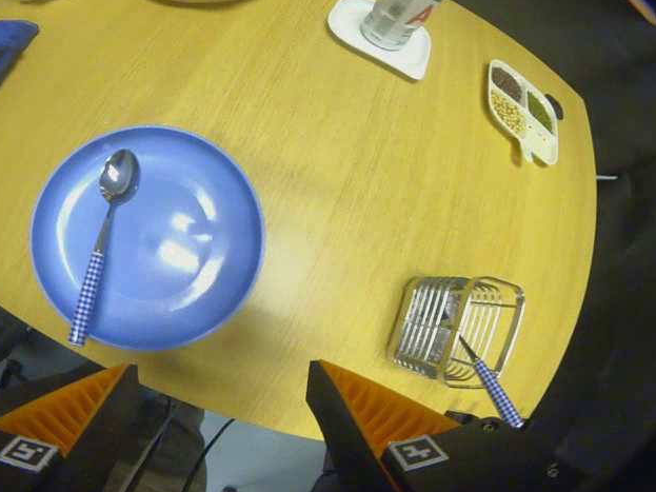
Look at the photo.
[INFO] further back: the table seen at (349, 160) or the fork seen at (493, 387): The table
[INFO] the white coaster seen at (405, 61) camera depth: 0.379 m
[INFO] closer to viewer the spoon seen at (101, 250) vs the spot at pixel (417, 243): The spoon seen at (101, 250)
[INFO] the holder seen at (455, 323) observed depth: 0.252 m
